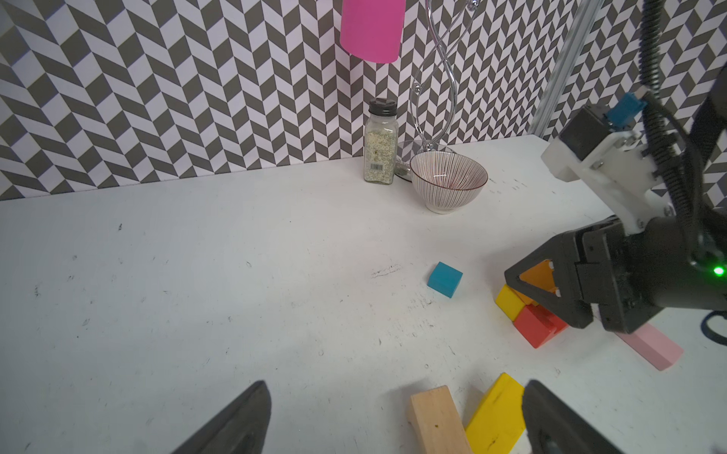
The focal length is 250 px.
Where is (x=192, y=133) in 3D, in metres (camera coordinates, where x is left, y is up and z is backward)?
(0.307, 0.165, -0.387)

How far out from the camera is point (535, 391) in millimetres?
84

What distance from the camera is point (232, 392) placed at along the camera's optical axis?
196 mm

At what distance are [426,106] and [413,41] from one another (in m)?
0.12

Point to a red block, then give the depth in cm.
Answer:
[537,326], 24.4 cm

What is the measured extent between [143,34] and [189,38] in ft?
0.15

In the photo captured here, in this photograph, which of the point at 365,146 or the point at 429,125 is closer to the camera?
the point at 365,146

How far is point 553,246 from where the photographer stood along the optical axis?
20.3 cm

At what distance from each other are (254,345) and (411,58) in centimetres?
51.9

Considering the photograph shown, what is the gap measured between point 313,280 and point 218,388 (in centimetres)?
11.9

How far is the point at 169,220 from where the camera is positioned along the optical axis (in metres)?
0.33

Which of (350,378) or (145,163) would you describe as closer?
(350,378)

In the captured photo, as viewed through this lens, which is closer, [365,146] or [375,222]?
[375,222]

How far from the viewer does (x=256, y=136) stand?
43.1 cm

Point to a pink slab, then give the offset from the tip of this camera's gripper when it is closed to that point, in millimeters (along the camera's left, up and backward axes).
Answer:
[651, 348], offset (-252, -38, -153)

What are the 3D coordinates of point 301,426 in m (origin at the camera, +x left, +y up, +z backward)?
(0.068, -0.121, -0.185)

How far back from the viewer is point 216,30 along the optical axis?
0.34 metres

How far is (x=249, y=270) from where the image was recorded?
28.1 centimetres

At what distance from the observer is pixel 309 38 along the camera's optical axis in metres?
0.39
